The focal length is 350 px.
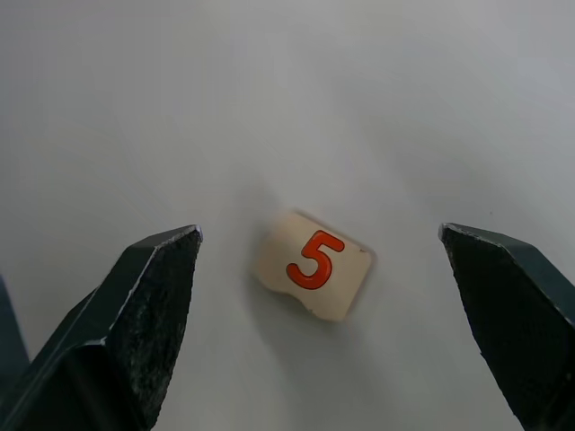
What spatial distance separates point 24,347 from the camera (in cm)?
11.0

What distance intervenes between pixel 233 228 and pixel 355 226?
0.043 m

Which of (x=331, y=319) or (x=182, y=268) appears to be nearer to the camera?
(x=182, y=268)

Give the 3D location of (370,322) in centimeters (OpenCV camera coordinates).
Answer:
(2.6, 3.5, 11.2)

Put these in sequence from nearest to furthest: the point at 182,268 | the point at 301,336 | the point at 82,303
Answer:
the point at 82,303 → the point at 182,268 → the point at 301,336

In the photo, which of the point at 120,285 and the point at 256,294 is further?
the point at 256,294

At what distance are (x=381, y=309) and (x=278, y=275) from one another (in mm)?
35

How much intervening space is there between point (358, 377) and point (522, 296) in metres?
0.057

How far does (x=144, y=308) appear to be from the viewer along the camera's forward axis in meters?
0.064

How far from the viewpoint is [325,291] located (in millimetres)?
115

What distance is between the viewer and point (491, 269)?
2.96 inches

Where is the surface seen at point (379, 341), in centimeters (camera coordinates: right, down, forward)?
(2.8, 4.0, 10.9)

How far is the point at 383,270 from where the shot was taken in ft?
0.389

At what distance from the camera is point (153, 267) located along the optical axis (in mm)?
68

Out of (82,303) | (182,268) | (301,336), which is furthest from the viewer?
(301,336)

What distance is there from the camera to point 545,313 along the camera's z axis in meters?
0.061

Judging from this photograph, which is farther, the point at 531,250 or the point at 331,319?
the point at 331,319

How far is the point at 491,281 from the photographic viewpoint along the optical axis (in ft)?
0.247

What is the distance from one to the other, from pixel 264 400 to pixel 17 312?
8.6 cm

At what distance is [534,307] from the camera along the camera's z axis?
0.063 metres

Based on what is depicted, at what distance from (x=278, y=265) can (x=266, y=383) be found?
0.120 ft

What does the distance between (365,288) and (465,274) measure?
3.7 cm

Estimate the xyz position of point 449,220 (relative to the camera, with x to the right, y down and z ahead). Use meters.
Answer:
(0.056, 0.003, 0.123)
